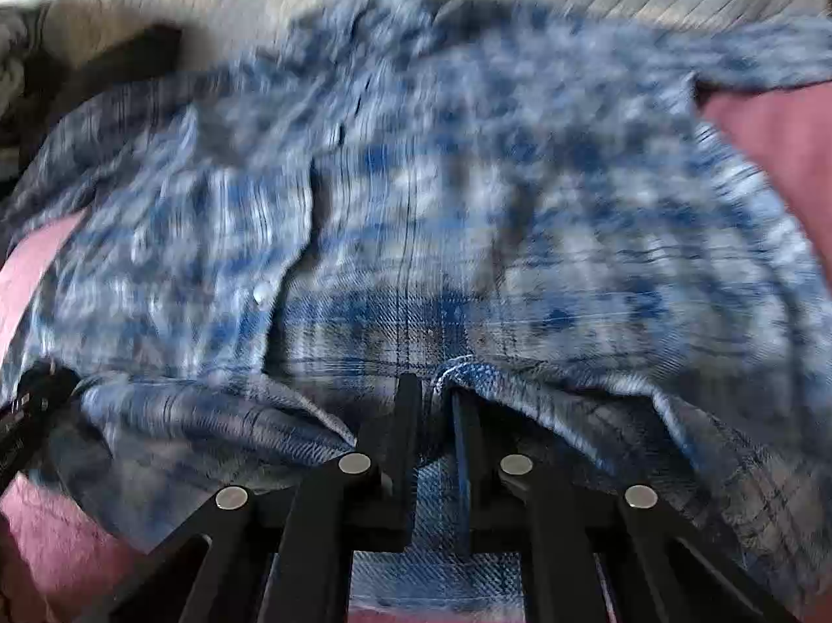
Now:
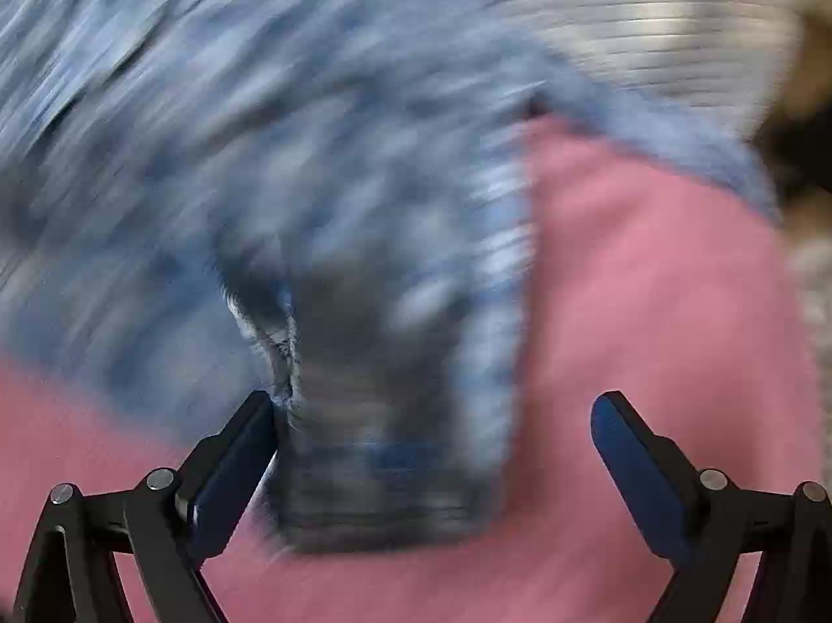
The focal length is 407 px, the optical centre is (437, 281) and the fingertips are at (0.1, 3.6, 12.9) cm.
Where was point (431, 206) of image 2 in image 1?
[707, 223]
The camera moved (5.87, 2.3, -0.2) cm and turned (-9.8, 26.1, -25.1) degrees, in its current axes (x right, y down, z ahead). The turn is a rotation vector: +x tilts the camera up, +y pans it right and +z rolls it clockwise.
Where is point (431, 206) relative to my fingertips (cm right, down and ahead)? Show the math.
Same point in image 1: (707, 223)
Lens distortion: too large to triangulate
Estimated depth ≈ 21.6 cm
Right of the camera = (x - centre x) · depth / focal length = (431 - 437) · 21.6 / 407 = -0.3 cm
Down from the camera = (y - centre y) · depth / focal length = (206 - 281) · 21.6 / 407 = -4.0 cm
From the fingertips = (right, down, depth) - fingertips = (-0.3, -4.0, 21.6) - (0.1, 3.6, 12.9) = (-0.4, -7.6, 8.7) cm
If I closed now, would that point be between the fingertips? no
